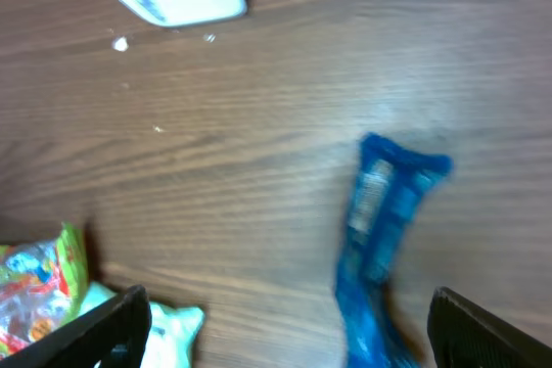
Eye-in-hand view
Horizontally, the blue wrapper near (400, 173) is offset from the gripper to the right.
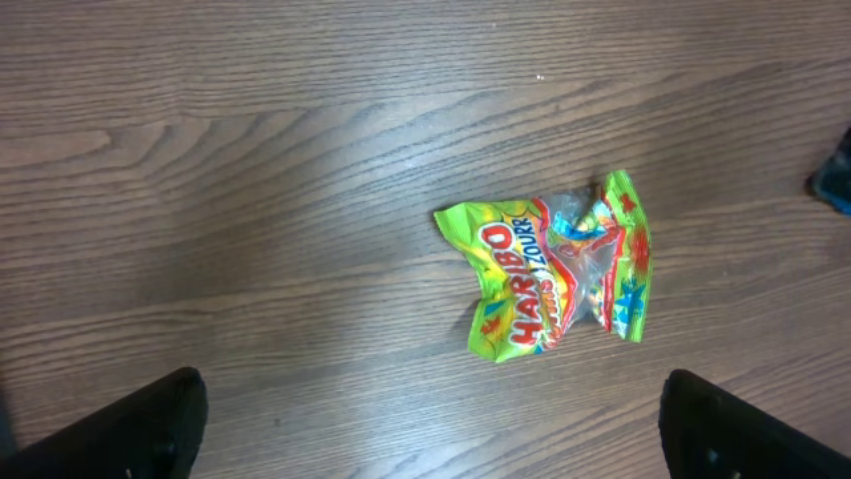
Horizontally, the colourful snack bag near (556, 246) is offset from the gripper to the right.
